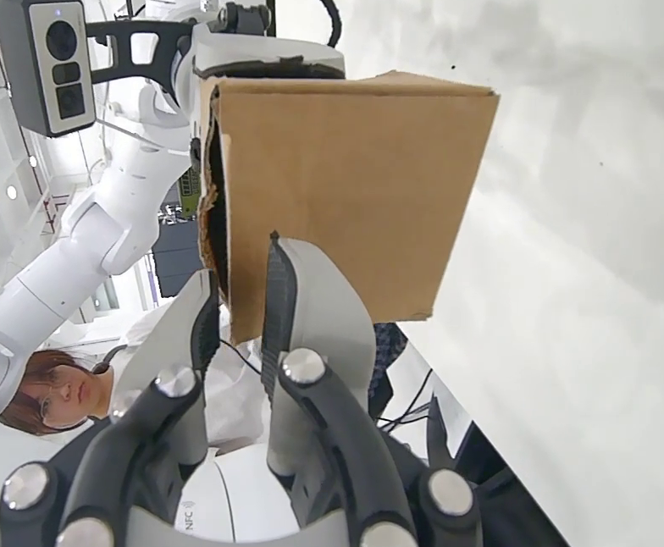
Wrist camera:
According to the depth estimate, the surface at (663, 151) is 18cm from the camera.
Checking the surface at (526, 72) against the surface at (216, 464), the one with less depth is the surface at (526, 72).
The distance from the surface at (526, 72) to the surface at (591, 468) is 22cm.
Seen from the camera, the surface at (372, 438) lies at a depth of 7cm.
